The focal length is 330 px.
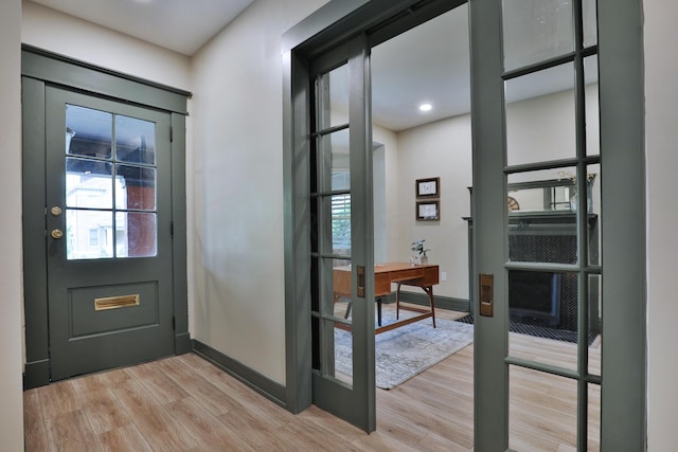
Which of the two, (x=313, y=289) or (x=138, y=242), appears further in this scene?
(x=138, y=242)

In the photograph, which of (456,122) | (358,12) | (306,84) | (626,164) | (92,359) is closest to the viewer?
(626,164)

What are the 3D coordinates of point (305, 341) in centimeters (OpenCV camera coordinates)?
(-21, 73, 213)

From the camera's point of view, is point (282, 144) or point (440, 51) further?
point (440, 51)

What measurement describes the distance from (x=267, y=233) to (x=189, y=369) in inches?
55.3

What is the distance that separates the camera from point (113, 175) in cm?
280

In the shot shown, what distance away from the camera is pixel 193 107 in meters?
3.17

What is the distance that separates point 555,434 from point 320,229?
152cm

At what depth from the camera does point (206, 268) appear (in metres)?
3.02

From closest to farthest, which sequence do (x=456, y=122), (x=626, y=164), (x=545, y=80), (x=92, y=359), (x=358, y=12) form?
(x=626, y=164)
(x=545, y=80)
(x=358, y=12)
(x=92, y=359)
(x=456, y=122)

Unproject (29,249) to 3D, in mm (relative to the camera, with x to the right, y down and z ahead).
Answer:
(-2240, 168, 2416)

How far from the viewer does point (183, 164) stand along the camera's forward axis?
3.16 metres

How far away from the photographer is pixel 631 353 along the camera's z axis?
3.38 feet

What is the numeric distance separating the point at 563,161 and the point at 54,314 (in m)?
3.37

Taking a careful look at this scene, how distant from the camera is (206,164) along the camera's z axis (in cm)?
300

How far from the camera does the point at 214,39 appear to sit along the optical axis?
2.86m

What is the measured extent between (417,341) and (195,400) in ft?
7.20

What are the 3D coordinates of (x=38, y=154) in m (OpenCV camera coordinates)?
(-2.22, -0.53, 2.47)

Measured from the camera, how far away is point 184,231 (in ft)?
10.3

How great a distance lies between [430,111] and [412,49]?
1718mm

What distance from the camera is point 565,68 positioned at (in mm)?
1202

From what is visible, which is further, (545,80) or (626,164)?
(545,80)

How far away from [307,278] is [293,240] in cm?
27
